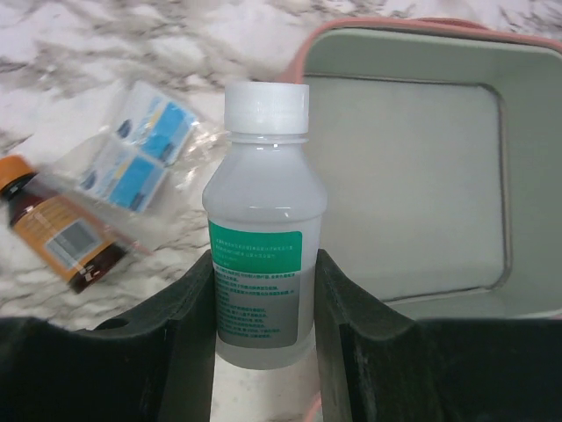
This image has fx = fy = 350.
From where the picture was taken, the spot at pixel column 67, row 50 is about 26.1 cm away.
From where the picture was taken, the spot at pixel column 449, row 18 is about 34.5 cm away.
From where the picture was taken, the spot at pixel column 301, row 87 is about 11.0 cm away.
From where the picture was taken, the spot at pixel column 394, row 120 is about 32.5 cm away.
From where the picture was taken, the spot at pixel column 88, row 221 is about 23.5 cm away.
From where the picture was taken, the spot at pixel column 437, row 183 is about 33.8 cm away.
